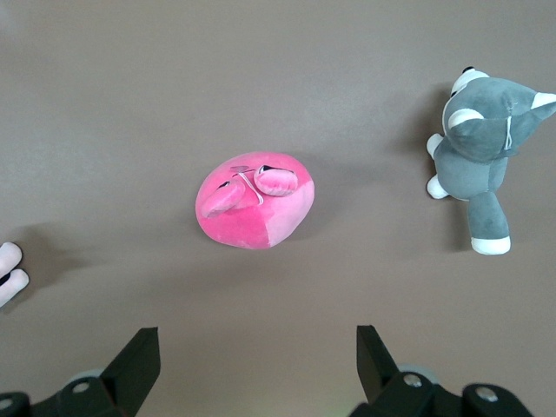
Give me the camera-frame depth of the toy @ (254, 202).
Approx. 17.9 inches.
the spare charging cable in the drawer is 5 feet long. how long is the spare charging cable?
5 feet
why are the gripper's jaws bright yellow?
they aren't yellow, the gripper's jaws are black.
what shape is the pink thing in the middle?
it's a rounded, slightly oval ball shape.
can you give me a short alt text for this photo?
soft plush toys lying on a plain surface, with a robot gripper's dark jaws at the bottom edge.
